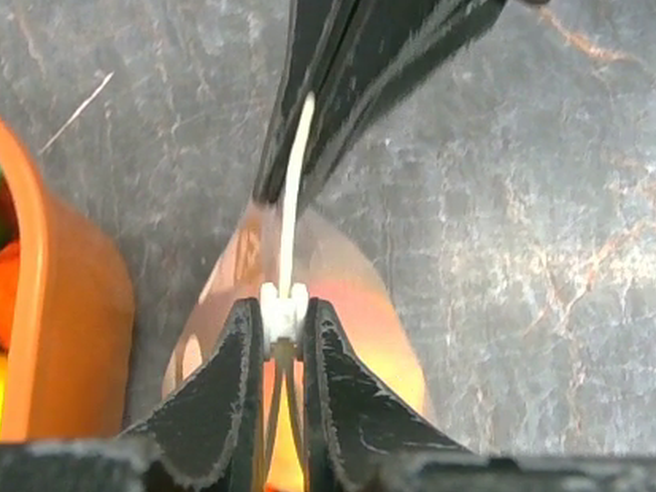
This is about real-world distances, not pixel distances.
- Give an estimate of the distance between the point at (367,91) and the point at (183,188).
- 11.3 inches.
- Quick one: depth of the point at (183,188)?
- 16.2 inches.
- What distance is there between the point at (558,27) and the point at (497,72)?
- 1.8 inches.
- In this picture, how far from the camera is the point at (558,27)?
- 16.3 inches.
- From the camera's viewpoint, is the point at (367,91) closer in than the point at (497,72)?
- Yes.
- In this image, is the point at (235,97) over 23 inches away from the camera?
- No.
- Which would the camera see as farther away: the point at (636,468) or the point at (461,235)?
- The point at (461,235).
